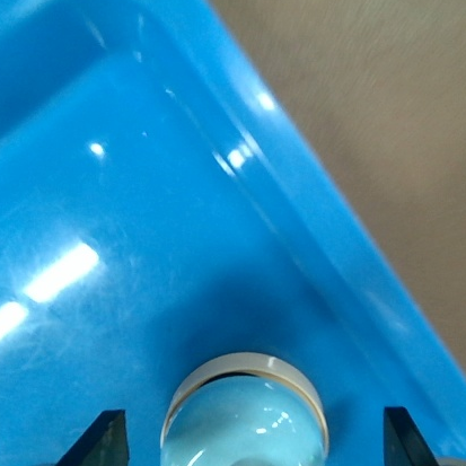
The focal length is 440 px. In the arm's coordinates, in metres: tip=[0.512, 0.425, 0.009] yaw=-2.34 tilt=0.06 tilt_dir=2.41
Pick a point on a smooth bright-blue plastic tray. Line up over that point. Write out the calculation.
Smooth bright-blue plastic tray: at (96, 115)
Spot straight below the gripper: (254, 416)
Offset right in the image: about -0.054 m
Offset up in the image: about 0.110 m
Image right, in the arm's axes = (cos(yaw), sin(yaw)) = (cos(-2.34), sin(-2.34)) = (-0.696, -0.718)
Image up, in the arm's axes = (-sin(yaw), cos(yaw)) = (0.718, -0.696)
Move = offset right * image right + offset up * image up = -0.054 * (-0.696, -0.718) + 0.110 * (0.718, -0.696) = (0.117, -0.038) m
New position = tip + move = (0.512, 0.425) + (0.117, -0.038) = (0.629, 0.387) m
Length of the move = sqrt(0.117^2 + (-0.038)^2) = 0.123 m
Lined up before moving (within 0.02 m)? 0.123 >= 0.02, so no
